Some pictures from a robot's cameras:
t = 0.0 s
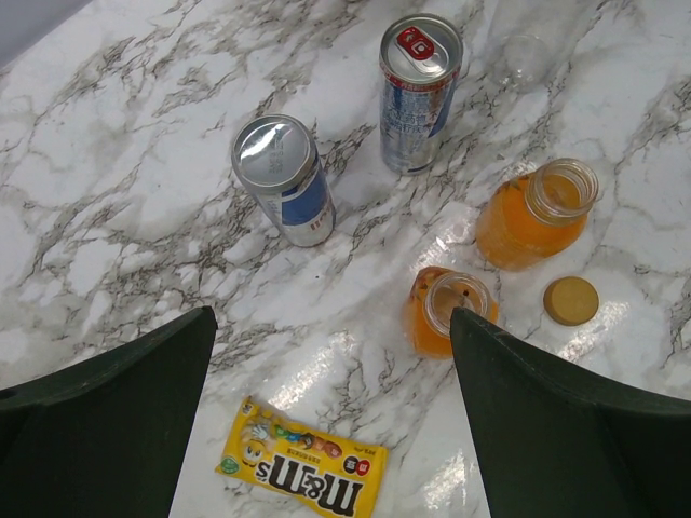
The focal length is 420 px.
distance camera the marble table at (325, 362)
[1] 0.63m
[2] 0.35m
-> [2] 0.35m
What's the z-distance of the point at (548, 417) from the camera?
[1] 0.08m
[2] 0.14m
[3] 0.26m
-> [1] 0.08m
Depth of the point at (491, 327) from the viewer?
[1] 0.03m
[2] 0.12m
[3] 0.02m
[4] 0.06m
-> [2] 0.12m
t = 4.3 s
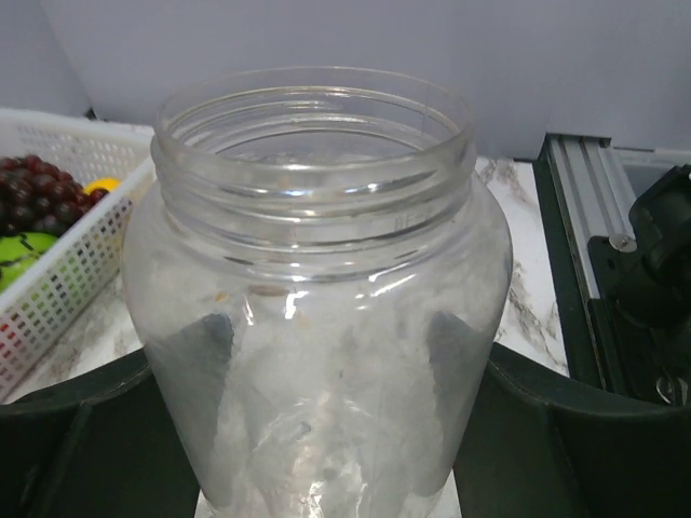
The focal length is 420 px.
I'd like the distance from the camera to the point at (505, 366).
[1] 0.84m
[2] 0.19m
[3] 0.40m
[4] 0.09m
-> [4] 0.09m
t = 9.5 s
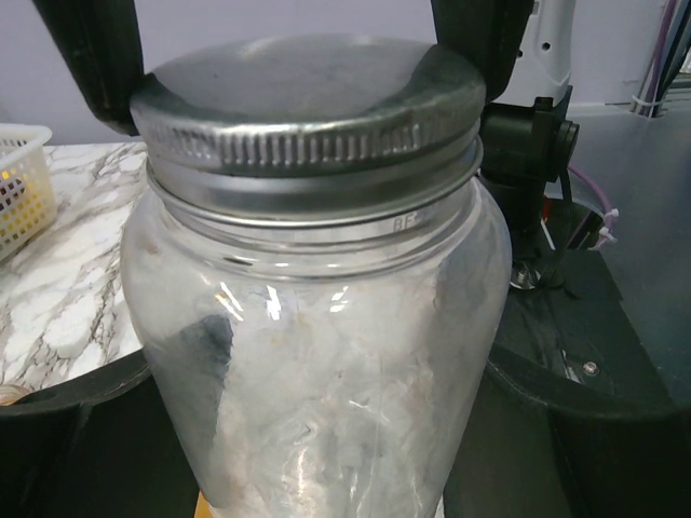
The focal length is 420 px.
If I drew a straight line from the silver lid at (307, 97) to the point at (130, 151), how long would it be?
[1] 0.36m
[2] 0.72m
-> [2] 0.72m
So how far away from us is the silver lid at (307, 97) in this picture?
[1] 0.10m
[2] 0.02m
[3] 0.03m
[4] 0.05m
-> [4] 0.05m
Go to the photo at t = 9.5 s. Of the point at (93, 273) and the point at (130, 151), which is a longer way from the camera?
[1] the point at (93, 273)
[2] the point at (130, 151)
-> [2] the point at (130, 151)
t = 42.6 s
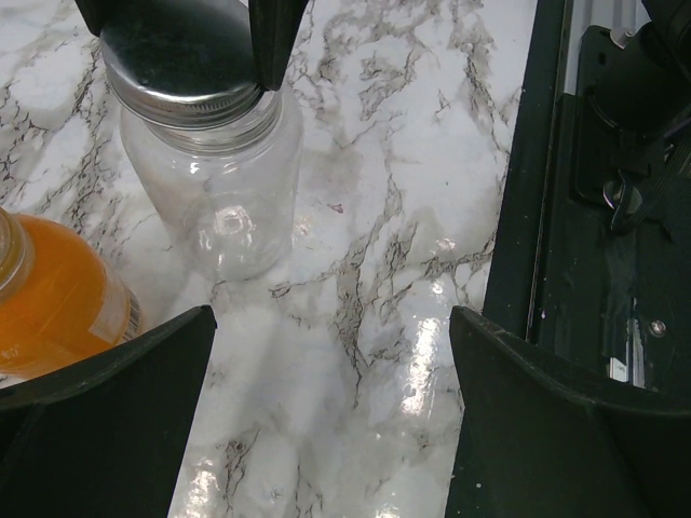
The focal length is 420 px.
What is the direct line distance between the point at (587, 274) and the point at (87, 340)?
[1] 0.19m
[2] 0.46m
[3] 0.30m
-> [3] 0.30m
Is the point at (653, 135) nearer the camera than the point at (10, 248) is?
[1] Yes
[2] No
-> [2] No
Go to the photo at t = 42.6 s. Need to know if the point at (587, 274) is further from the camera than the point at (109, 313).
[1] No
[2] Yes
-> [2] Yes
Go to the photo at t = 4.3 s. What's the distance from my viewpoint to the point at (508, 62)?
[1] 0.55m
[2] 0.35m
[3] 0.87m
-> [1] 0.55m
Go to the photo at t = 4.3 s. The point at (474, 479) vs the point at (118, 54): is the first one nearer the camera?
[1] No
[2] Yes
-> [2] Yes
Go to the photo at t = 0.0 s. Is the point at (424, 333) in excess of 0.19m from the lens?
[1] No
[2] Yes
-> [2] Yes
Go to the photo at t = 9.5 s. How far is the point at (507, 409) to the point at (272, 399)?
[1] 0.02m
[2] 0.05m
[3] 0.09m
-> [2] 0.05m
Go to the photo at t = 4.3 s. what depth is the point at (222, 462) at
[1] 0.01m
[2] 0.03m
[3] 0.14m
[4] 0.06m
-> [4] 0.06m
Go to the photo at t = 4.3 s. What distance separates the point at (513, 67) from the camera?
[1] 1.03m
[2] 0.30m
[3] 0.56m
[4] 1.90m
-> [3] 0.56m
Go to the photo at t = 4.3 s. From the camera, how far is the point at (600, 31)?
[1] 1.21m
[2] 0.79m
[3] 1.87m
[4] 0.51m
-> [4] 0.51m
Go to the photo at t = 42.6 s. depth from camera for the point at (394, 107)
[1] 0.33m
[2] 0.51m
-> [1] 0.33m
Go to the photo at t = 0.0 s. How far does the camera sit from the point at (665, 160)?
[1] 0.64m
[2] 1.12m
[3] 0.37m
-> [3] 0.37m
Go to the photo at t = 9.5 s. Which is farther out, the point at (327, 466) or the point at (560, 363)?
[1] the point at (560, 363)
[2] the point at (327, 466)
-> [1] the point at (560, 363)
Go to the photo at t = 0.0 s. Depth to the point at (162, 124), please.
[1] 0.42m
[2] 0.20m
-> [1] 0.42m
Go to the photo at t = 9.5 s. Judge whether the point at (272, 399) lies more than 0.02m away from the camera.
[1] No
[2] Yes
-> [2] Yes
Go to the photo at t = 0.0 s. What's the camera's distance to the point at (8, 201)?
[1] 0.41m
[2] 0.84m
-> [1] 0.41m
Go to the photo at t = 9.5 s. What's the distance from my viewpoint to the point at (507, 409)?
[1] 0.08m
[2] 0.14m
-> [1] 0.08m
